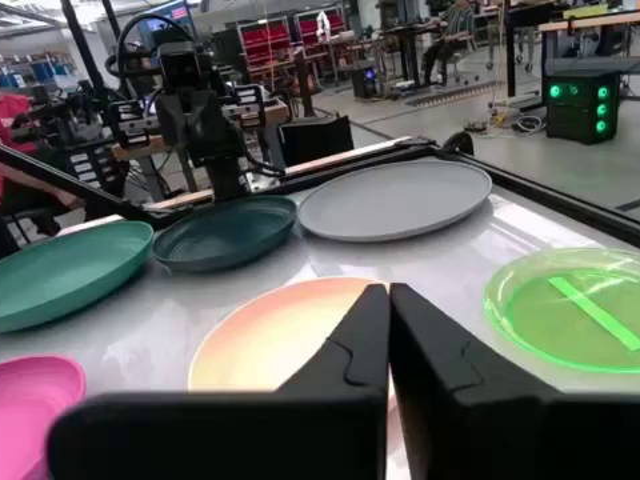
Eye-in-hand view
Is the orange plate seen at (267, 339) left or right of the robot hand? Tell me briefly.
Left, no doubt.
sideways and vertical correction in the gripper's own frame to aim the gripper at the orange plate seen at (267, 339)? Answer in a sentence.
It's 7.6 cm to the left and 16.0 cm down in the gripper's frame.
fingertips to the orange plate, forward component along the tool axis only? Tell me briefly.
It's 23.2 cm.
